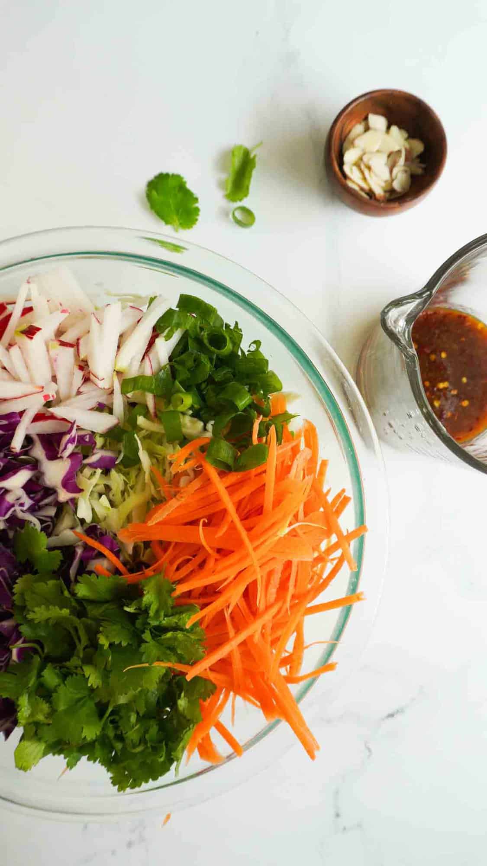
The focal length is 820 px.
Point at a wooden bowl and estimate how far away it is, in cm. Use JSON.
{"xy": [404, 119], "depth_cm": 46.7}
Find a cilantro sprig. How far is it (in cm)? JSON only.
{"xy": [241, 172], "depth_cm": 46.6}
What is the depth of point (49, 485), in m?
0.377
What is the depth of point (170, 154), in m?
0.467
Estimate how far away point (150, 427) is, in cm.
38.2
